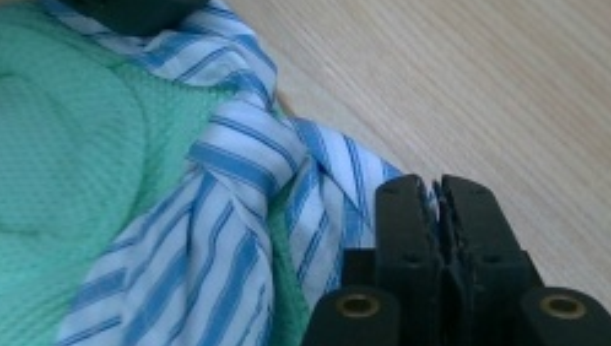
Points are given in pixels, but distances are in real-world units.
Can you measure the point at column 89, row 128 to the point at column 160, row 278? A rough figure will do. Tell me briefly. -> My estimate is 5 cm.
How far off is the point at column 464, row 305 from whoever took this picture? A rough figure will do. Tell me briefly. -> Its depth is about 7 cm.
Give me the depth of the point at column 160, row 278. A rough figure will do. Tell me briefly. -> The point at column 160, row 278 sits about 10 cm away.
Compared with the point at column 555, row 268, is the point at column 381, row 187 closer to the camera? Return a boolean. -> True
